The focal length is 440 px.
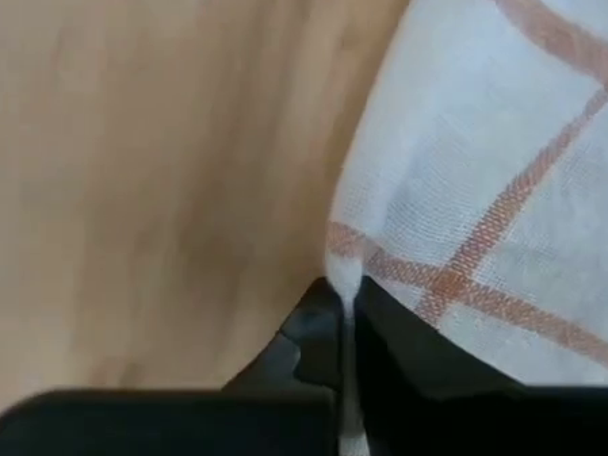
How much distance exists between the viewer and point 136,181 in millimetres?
89

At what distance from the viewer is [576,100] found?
0.354 feet

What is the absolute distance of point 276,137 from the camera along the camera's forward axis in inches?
3.62

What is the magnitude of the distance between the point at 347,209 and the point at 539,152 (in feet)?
0.170

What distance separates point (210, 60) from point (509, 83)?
71 millimetres

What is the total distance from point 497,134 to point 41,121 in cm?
10.1

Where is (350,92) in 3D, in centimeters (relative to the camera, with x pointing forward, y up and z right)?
(9.2, 2.9, 1.0)

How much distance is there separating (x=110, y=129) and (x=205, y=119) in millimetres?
19

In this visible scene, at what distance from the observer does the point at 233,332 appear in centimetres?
10.3

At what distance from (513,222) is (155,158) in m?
0.089

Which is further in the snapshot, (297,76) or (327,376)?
(297,76)

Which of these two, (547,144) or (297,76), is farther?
(547,144)

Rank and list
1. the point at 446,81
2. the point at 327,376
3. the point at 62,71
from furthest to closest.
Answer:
the point at 446,81 → the point at 62,71 → the point at 327,376

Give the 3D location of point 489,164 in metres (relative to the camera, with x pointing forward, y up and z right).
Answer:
(0.108, 0.016, 0.046)

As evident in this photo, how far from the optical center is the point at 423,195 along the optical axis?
107 mm

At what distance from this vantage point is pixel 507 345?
0.121m

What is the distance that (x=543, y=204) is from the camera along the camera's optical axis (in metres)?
0.113

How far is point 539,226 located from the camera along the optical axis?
114 millimetres

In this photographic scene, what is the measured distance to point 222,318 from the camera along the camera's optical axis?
102 mm

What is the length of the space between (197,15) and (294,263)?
0.055 meters

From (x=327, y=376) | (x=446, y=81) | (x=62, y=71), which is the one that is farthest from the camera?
(x=446, y=81)

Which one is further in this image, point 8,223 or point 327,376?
point 8,223

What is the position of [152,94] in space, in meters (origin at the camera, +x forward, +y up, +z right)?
(0.085, 0.026, -0.030)
